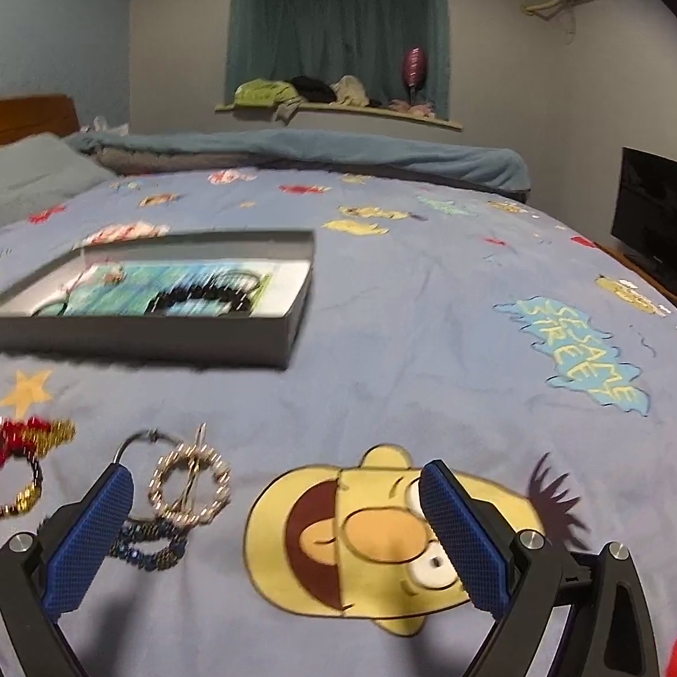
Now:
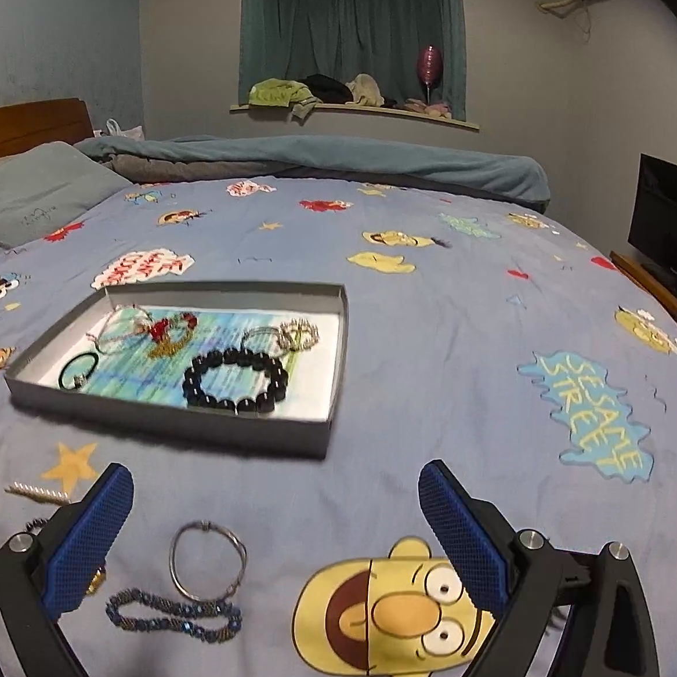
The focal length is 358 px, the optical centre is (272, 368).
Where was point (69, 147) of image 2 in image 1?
[55, 140]
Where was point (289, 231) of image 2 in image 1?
[266, 206]
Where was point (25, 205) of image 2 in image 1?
[10, 190]
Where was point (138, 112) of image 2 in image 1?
[125, 111]
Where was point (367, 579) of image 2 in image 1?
[335, 489]
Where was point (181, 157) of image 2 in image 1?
[164, 150]
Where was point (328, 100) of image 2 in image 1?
[313, 99]
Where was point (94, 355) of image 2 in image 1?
[65, 303]
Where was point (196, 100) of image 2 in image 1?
[182, 100]
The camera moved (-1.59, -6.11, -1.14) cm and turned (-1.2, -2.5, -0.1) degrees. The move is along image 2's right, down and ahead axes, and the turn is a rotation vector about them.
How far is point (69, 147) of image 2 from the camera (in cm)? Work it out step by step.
Match in image 1: (55, 140)
Lens distortion: too large to triangulate
Depth by eye ≈ 103.0 cm
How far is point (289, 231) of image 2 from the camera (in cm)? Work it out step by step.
Match in image 1: (266, 206)
Lens distortion: too large to triangulate
Depth by eye ≈ 62.4 cm
